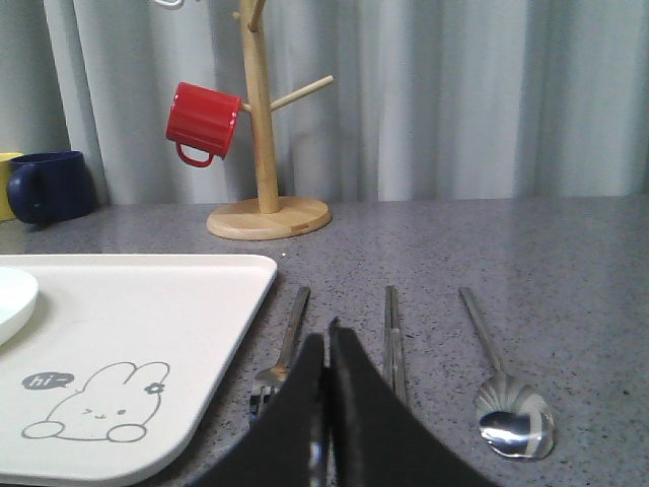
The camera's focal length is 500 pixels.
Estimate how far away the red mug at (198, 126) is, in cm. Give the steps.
Real size: about 6.6 cm
Opposite edges: (169, 118), (231, 135)
Apparent size = sqrt((231 - 169)^2 + (135 - 118)^2) = 64 px
Distance from the camera = focal length * real size / apparent size = 500 * 6.6 / 64 = 51.6 cm
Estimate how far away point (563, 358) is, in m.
0.308
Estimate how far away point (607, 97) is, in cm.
60.7
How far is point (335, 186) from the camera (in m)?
0.686
